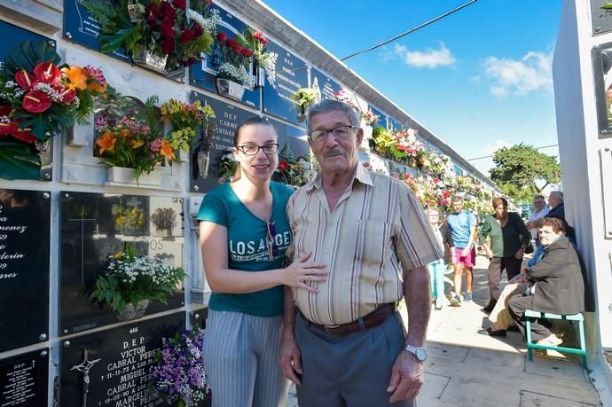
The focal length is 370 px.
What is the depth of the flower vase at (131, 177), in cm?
230.5
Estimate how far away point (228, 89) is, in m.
3.242
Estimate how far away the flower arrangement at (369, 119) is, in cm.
612.1
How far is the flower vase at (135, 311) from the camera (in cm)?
233.0
